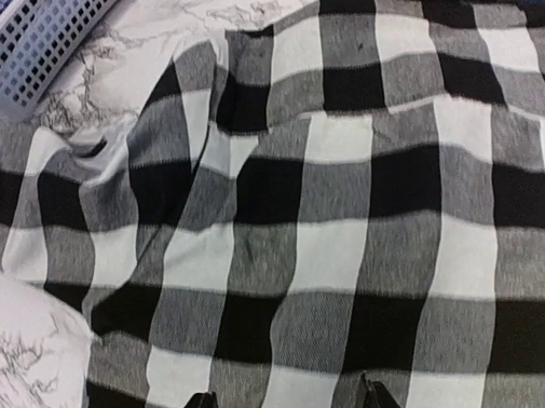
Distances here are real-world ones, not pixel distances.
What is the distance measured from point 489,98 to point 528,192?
62 mm

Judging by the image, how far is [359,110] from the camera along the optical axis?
22.1cm

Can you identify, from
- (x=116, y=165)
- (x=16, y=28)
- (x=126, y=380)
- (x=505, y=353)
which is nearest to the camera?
(x=505, y=353)

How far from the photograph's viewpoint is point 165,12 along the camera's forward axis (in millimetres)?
316

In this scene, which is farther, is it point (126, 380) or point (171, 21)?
point (171, 21)

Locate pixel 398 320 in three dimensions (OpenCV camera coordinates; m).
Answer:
(0.058, 0.053, 0.159)

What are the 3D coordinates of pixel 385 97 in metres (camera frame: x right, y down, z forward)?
(0.070, -0.067, 0.218)

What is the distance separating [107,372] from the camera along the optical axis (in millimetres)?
187

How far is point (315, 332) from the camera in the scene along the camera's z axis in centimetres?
16.0

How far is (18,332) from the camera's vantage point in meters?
0.24

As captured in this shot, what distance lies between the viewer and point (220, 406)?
17.0 cm

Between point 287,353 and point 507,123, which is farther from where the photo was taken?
point 507,123

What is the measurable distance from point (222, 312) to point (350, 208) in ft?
0.29

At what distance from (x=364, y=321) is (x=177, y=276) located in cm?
11.1

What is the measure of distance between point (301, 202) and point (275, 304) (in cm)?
5.8

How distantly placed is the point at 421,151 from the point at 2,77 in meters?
0.34

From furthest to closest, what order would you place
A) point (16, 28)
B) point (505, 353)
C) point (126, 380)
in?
point (16, 28) > point (126, 380) > point (505, 353)

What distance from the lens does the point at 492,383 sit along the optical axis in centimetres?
14.9

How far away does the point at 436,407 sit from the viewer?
152mm

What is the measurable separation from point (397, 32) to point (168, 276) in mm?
218

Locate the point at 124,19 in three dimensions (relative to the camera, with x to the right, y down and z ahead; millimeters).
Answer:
(-152, -191, 332)

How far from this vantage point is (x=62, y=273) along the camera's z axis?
218mm

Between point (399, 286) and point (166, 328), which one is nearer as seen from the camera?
point (399, 286)
